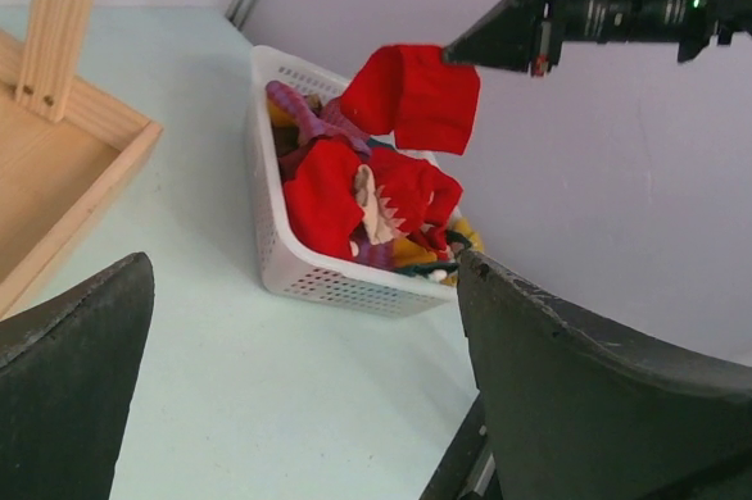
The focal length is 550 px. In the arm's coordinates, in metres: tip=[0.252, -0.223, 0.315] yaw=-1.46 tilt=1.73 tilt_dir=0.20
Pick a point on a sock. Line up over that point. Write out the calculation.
Sock: pixel (412, 96)
Spot straight below the gripper: below the picture
Gap right in the picture ≈ 0.172 m
Gap up in the picture ≈ 0.376 m
Picture right, in the arm's axes = (cos(yaw), sin(yaw)) = (cos(-1.46), sin(-1.46)) = (0.111, -0.994)
Picture up, in the arm's axes = (-sin(yaw), cos(yaw)) = (0.994, 0.111)
Move = gap right × picture right + gap up × picture up = 0.172 × (0.111, -0.994) + 0.376 × (0.994, 0.111) = (0.393, -0.129) m
Target = tip + move = (0.252, -0.223) + (0.393, -0.129) = (0.645, -0.352) m
Distance to move = √(0.393² + (-0.129)²) = 0.414 m
Lined up before the move (within 0.02 m)? 0.414 ≥ 0.02, so no
